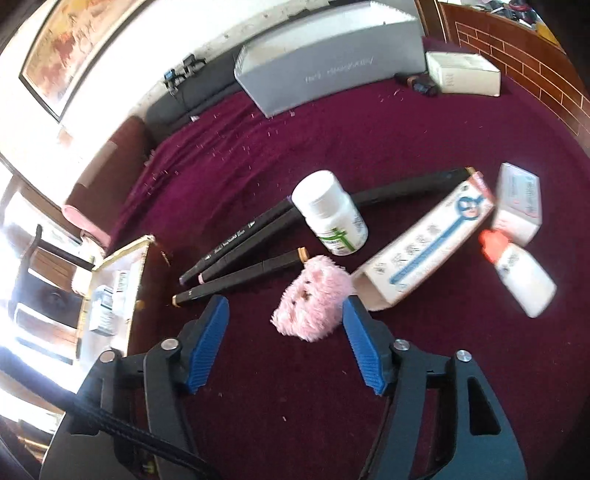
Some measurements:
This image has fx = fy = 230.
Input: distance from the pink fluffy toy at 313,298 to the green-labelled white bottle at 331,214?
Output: 5.1 cm
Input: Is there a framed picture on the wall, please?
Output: Yes, a framed picture hangs on the wall at the upper left.
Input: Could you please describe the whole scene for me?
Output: A gripper with blue-tipped jaws reaches over a surface covered in dark maroon cloth, where bottles, small boxes, dark sticks and a fluffy pink item are spread out. A grey box stands towards the back, and a framed picture hangs on a pale wall. A tray holding some small items is off to the left.
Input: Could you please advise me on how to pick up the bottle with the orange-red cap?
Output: Please grip it gently around its white body, avoiding the cap and taking care not to squeeze it.
